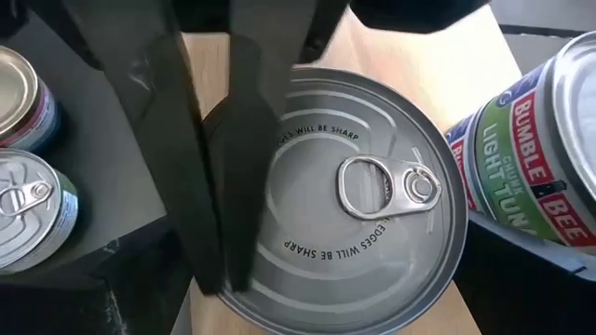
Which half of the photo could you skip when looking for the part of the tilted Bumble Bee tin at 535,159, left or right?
Left.
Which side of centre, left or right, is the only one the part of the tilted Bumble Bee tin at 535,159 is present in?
Right.
